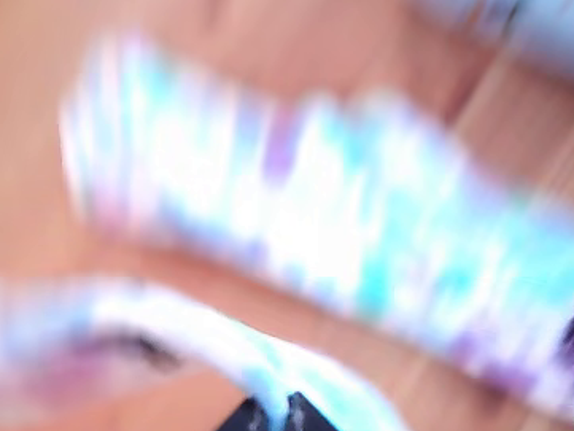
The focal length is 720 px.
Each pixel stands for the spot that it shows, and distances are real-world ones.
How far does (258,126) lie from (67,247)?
0.10 metres

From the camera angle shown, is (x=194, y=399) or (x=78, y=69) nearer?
(x=194, y=399)

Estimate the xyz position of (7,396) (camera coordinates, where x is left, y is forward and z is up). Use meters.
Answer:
(0.120, 0.301, -0.078)

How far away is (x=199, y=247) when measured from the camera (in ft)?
1.06

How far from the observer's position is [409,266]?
0.31 meters

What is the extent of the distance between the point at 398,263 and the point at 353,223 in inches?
1.05

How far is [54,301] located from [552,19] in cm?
26.1

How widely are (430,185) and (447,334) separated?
68 millimetres

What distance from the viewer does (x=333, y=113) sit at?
331mm

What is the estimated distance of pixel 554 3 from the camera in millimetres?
343

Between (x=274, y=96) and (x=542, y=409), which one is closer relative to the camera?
(x=542, y=409)

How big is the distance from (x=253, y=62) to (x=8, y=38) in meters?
0.12

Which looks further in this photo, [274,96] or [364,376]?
[274,96]

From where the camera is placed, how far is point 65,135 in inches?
13.43

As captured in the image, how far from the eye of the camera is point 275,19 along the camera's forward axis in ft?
1.19

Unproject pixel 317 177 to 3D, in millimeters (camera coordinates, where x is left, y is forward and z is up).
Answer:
(-13, 303, 16)

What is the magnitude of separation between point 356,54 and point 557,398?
0.18 m

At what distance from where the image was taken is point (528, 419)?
30.0 cm

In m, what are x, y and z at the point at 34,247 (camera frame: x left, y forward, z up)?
(0.115, 0.323, -0.014)

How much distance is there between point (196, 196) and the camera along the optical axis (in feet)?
0.99

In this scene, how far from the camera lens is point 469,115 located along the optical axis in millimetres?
347
